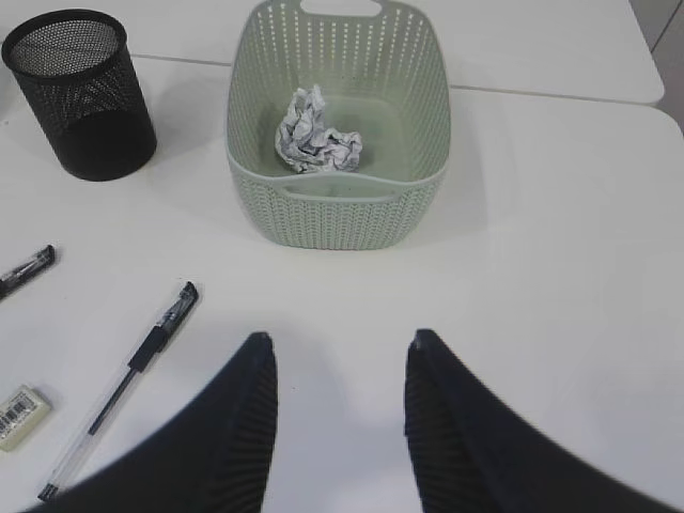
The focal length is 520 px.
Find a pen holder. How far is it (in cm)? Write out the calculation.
Location: (80, 96)
Edge pixels: (37, 120), (133, 66)
Size in pixels = √((133 - 37)² + (120 - 66)²) = 110 px
Physical size ≈ 8.0 cm
Distance = focal length · physical size / size in pixels = 520 · 8.0 / 110 = 37.8 cm
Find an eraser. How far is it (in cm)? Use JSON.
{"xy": [21, 415], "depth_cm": 30.8}
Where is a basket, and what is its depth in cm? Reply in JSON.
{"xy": [337, 204], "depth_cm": 33.2}
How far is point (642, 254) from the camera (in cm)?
40.7
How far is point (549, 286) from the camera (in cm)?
38.8
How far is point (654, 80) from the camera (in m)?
0.539
